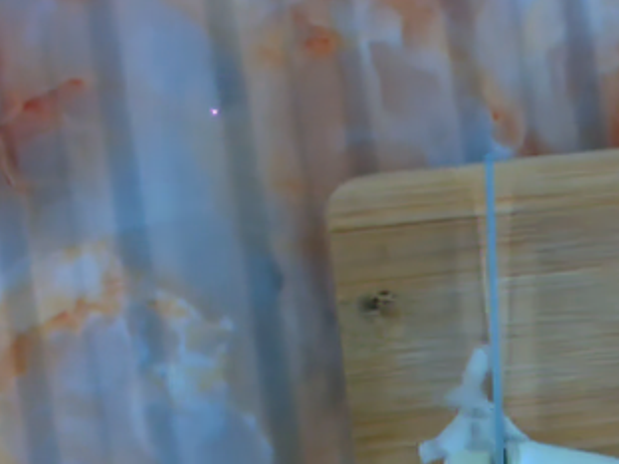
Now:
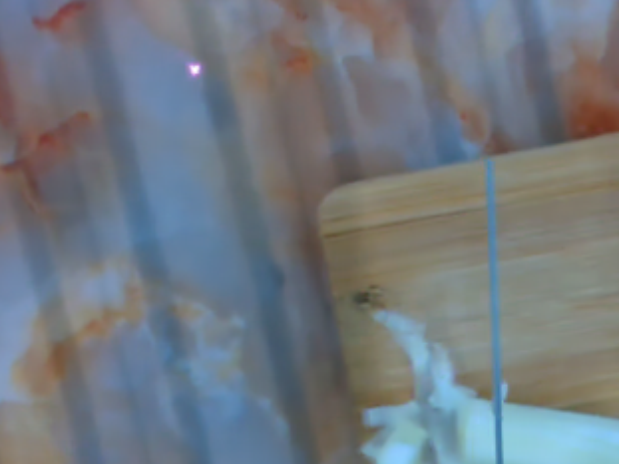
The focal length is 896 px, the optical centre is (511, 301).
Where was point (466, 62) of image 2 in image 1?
[505, 57]
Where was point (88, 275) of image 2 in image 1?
[63, 261]
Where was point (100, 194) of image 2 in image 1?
[86, 170]
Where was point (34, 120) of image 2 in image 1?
[21, 83]
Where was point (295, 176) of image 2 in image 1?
[305, 167]
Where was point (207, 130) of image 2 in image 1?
[213, 109]
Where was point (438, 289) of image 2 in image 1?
[456, 302]
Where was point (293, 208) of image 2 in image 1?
[300, 202]
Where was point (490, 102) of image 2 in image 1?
[528, 102]
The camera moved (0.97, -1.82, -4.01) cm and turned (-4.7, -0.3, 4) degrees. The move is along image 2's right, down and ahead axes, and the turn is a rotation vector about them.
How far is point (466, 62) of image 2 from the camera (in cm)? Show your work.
Same point in image 1: (505, 57)
Lens distortion: small
With the camera's turn undone = (505, 57) rotated by (4.7, 0.3, -4) degrees = (490, -23)
Disparity in y = -23 - 62 = -85 px
Pixels from centre = -23 - 301 = -324 px
Depth = (focal length * move down - pixels from centre * move ahead) / disparity = (896 * (-1.82) - (-324) * (-4.01)) / (-85) = (-1630.72 - 1299.24) / (-85) = -2929.96 / (-85) = 34.5 cm
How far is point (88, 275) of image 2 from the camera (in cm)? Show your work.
Same point in image 1: (63, 261)
Lens distortion: small
With the camera's turn undone = (63, 261) rotated by (4.7, 0.3, -4) degrees = (62, 219)
Disparity in y = 219 - 275 = -56 px
Pixels from centre = 219 - 301 = -82 px
Depth = (focal length * move down - pixels from centre * move ahead) / disparity = (896 * (-1.82) - (-82) * (-4.01)) / (-56) = (-1630.72 - 328.82) / (-56) = -1959.54 / (-56) = 35.0 cm
